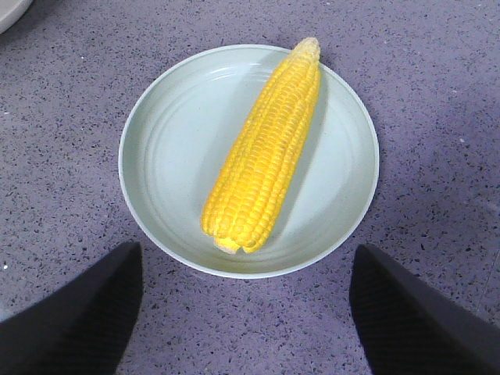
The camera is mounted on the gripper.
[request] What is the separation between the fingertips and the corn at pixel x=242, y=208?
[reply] about 13 cm
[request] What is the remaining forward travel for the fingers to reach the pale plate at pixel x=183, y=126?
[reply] about 21 cm
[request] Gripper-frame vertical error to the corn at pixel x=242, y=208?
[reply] down 4 cm
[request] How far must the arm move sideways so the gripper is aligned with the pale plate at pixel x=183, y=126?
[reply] left 5 cm
